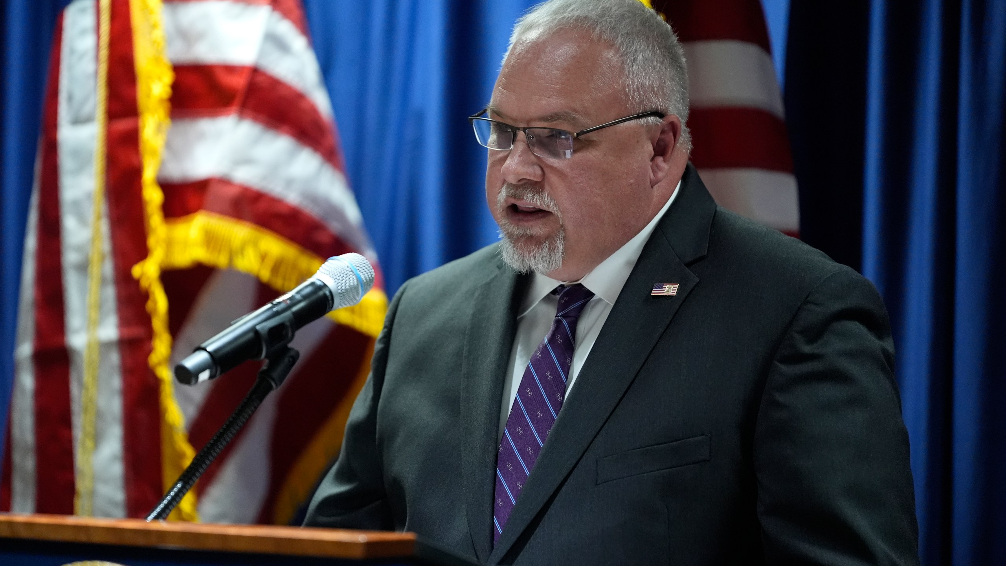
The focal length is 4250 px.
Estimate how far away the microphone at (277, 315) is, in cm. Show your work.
Opposite edges: (177, 380), (371, 265)
True size parallel to the image plane ~ 19.6 cm
Apparent size = sqrt((371 - 177)**2 + (380 - 265)**2) = 226 px
Distance = focal length * true size / apparent size = 4250 * 19.6 / 226 = 368.6 cm
